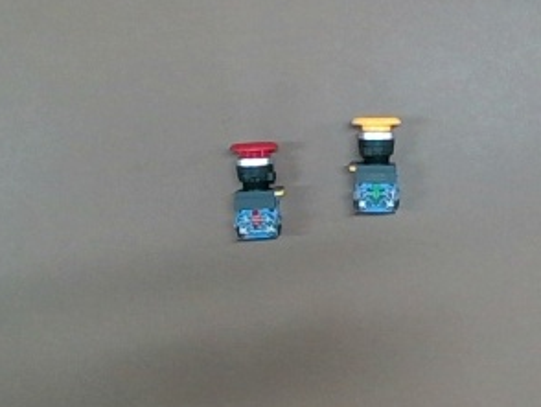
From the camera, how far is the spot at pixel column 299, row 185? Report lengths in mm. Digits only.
598
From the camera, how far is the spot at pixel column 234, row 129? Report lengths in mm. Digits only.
604
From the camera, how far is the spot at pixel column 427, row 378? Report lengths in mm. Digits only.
590
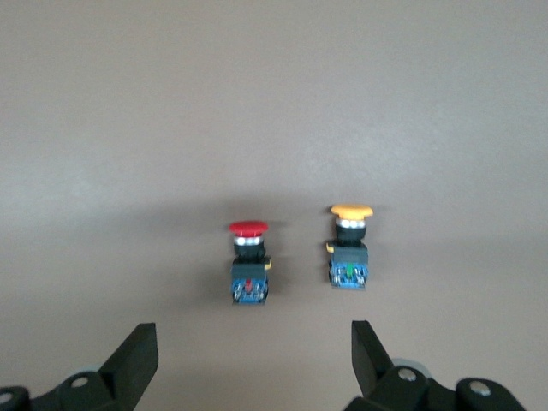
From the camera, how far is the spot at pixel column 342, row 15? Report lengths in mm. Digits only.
316
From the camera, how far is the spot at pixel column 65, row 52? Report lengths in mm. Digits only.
339
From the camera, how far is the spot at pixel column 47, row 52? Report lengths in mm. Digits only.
341
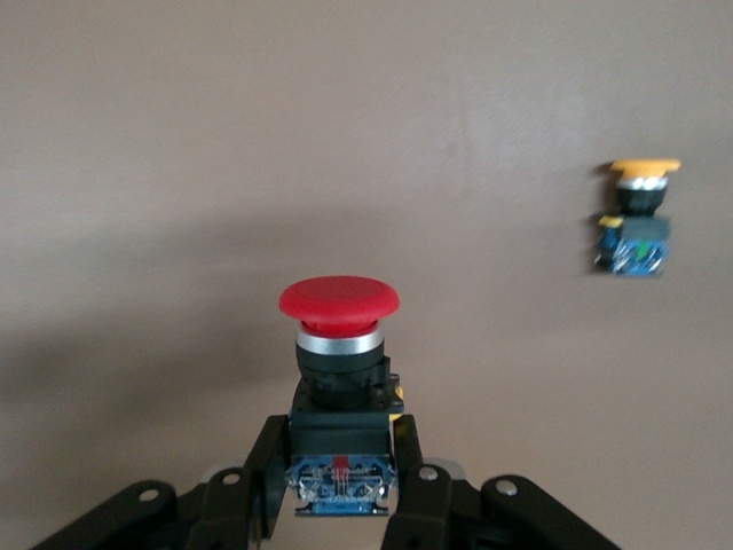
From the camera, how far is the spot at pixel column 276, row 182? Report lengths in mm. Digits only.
312
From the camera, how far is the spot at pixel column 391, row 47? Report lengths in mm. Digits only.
294
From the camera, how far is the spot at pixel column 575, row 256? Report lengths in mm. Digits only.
323
